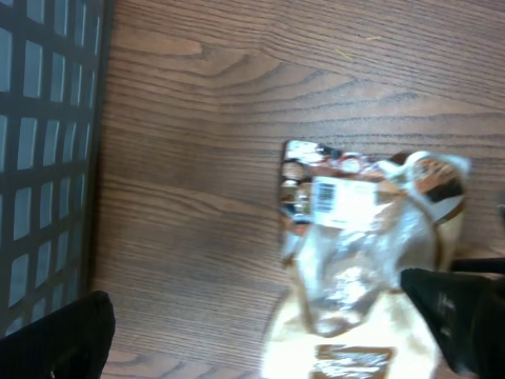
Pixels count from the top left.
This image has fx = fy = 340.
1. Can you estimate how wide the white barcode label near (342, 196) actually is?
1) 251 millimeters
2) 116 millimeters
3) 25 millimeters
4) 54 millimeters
4) 54 millimeters
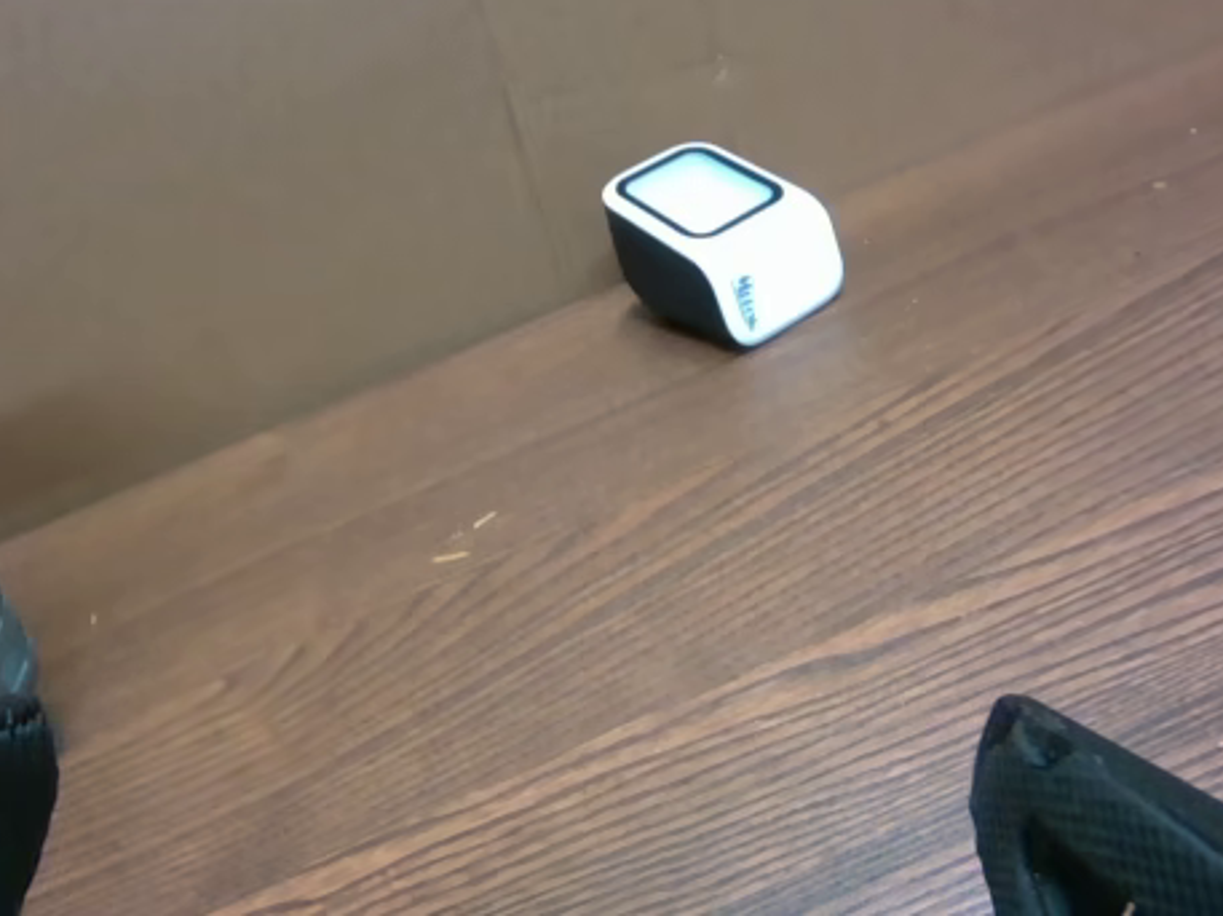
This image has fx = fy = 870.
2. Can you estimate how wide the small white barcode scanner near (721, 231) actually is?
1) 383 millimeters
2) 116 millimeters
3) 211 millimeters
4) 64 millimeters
2) 116 millimeters
